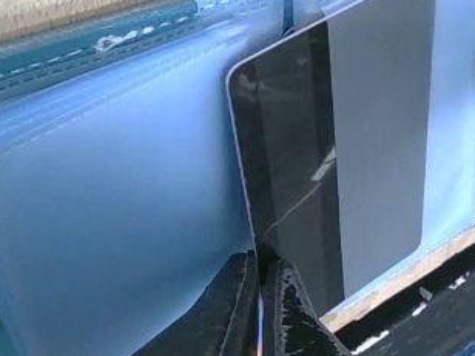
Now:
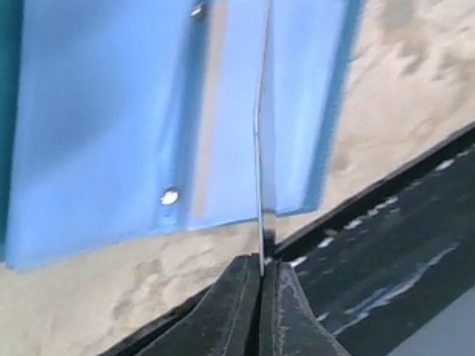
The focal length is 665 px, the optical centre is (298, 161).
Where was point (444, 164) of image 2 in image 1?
out of view
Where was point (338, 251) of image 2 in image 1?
[433, 314]
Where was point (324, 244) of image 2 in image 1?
[420, 309]
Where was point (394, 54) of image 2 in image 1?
out of view
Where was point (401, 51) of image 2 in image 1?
out of view
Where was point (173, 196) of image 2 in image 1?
hidden
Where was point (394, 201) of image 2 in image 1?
out of view
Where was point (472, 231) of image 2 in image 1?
out of view
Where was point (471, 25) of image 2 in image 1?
out of view
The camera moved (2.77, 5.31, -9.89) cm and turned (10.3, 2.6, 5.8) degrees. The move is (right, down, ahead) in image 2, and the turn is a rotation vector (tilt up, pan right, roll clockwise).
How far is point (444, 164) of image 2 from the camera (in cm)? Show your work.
In image 1: out of view, so can't triangulate
Estimated depth ≈ 37.7 cm
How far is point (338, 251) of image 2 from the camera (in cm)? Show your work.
In image 1: (433, 314)
Lens distortion: small
Without the rotation = (433, 314) rotated by (-10.3, -2.6, -5.8) degrees = (430, 430)
Disparity in y = 430 − 251 = 179 px
Pixels from centre = 430 − 161 = 269 px
Depth = (focal length × move down − pixels from centre × move ahead) / disparity = (665 × 5.31 − 269 × (-9.89)) / 179 = (3531.15 − (-2660.41)) / 179 = 6191.56 / 179 = 34.6 cm
